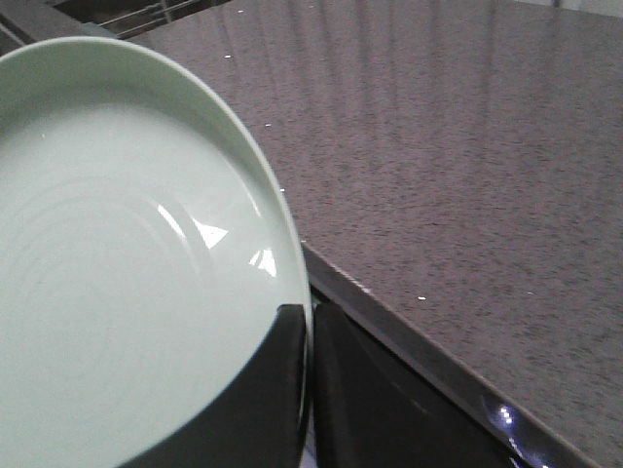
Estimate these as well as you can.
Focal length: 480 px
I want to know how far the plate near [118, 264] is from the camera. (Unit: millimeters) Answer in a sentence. From the viewpoint of this photo, the plate near [118, 264] is 137 mm away.
